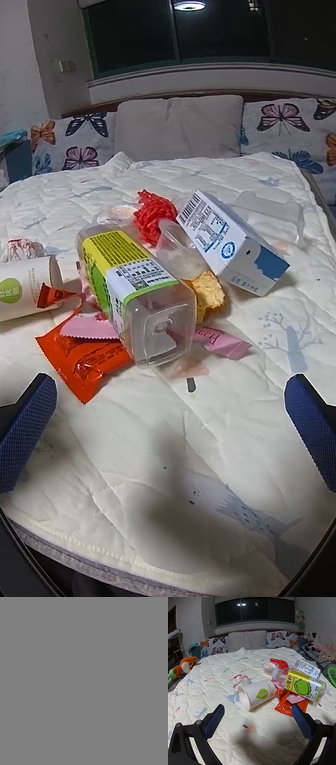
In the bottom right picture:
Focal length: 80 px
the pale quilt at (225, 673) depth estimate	0.37 m
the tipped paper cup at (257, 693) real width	0.05 m
